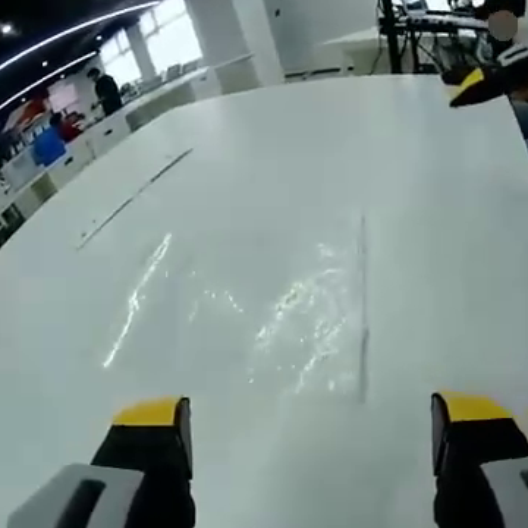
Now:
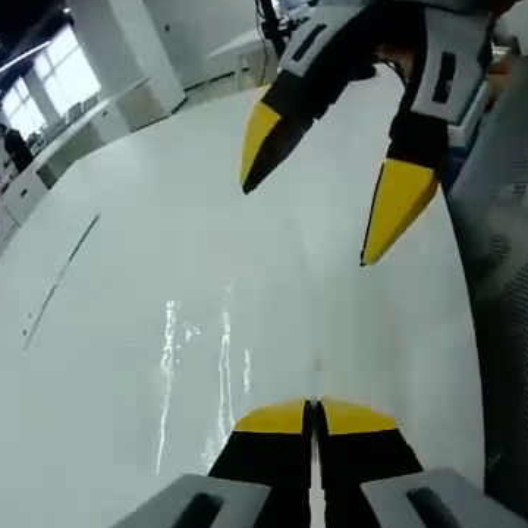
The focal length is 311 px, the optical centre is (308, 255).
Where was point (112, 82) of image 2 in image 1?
[214, 52]
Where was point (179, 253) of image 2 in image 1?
[269, 191]
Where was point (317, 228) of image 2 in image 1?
[415, 194]
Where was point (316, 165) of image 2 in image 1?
[419, 145]
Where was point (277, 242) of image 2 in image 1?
[374, 199]
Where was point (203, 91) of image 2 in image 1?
[305, 79]
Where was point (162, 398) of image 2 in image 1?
[213, 315]
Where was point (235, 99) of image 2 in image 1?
[343, 81]
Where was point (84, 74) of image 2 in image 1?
[188, 39]
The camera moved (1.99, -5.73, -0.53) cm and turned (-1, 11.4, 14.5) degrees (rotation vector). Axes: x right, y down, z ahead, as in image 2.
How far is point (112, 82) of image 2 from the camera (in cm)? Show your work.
Same point in image 1: (214, 52)
Lens distortion: too large to triangulate
Estimated depth ~ 326.9 cm
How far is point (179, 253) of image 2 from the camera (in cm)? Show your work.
Same point in image 1: (269, 191)
Lens distortion: too large to triangulate
Estimated depth ~ 35.8 cm
